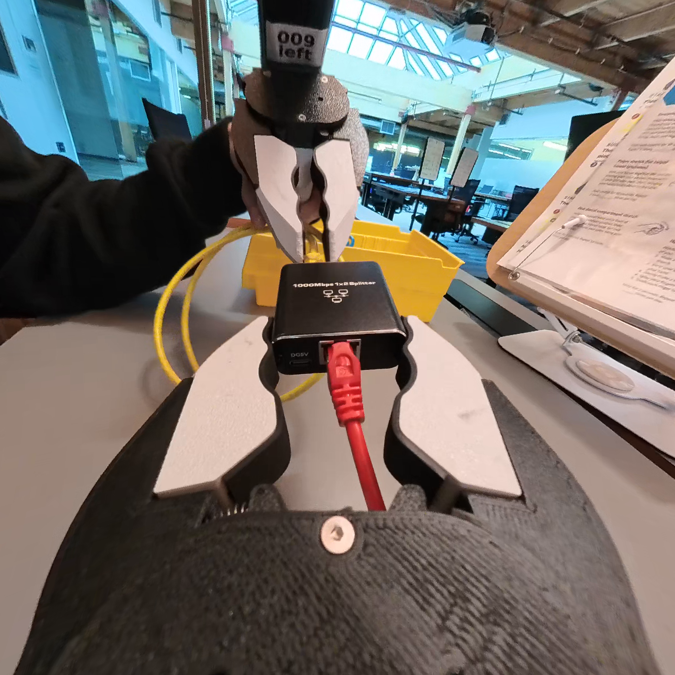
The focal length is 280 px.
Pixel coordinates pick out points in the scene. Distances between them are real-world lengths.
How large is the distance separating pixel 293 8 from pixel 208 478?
0.242 meters

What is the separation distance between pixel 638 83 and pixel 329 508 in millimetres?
8347

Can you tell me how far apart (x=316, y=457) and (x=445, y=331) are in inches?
11.84

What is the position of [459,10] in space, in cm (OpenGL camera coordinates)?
(173.5, 466.0, -403.4)

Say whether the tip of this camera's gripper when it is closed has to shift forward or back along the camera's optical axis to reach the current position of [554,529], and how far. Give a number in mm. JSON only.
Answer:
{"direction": "back", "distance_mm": 90}

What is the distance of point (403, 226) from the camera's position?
393.3 centimetres

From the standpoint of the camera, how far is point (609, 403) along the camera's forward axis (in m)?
0.329

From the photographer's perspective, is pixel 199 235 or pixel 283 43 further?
pixel 199 235

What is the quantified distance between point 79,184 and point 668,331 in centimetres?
56.5

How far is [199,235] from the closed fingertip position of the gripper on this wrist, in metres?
0.229

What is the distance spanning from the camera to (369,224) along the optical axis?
1.775 ft

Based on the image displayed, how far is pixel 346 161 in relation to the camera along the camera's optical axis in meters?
0.194

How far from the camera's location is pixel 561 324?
410 millimetres

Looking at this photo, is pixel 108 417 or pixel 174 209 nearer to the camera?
pixel 108 417

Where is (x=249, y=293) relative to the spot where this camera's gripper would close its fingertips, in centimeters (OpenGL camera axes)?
(-13.5, 5.9, -28.8)

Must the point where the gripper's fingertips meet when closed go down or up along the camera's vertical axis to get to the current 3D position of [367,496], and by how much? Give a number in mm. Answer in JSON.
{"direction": "down", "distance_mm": 57}

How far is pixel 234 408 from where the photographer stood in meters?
0.079

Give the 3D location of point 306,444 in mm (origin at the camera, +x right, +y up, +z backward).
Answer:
(-24, -84, -221)

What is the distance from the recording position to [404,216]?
4670mm

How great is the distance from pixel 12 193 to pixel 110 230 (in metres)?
0.074

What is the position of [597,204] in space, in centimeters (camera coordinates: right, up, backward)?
(29.6, 15.1, -32.3)

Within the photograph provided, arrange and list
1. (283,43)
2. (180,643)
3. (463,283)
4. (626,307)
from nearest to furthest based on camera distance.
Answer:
(180,643)
(283,43)
(626,307)
(463,283)

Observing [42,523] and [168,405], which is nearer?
[168,405]

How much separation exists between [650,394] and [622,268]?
186 mm

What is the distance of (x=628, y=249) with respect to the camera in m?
0.285

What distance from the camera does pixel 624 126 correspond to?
1.081 ft

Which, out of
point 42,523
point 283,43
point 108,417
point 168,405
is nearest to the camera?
point 168,405
